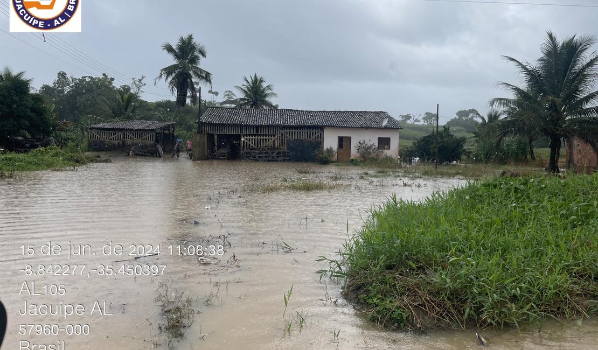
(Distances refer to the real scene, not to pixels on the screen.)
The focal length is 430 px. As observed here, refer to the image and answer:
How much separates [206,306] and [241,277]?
802 mm

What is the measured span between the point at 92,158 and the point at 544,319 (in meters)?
21.5

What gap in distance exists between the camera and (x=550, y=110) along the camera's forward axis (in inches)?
684

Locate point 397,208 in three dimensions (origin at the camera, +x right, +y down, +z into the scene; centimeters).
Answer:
(139, 47, 611)

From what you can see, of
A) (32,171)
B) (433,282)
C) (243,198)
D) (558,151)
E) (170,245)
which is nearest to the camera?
(433,282)

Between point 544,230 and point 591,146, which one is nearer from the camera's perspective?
point 544,230

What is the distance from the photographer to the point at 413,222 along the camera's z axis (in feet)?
16.6

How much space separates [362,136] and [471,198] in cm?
2195

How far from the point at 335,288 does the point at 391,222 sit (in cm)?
116

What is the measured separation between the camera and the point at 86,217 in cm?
742

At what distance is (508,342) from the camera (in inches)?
133

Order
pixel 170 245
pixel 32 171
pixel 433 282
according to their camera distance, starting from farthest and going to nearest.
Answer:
pixel 32 171 → pixel 170 245 → pixel 433 282

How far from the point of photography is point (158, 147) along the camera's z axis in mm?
27953

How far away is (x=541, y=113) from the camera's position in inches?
674

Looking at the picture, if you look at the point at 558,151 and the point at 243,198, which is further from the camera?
the point at 558,151

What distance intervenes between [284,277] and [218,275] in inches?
28.2

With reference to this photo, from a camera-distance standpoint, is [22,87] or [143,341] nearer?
[143,341]

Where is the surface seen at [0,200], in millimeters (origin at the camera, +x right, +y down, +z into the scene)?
(-6161, 517, 8938)

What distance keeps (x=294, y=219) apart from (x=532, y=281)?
4.43 m

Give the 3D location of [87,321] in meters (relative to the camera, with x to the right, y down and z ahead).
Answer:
(-1.76, 1.22, 3.62)

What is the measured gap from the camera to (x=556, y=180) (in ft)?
22.7

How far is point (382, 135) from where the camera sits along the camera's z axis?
2809 cm

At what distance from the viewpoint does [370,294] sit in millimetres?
3971
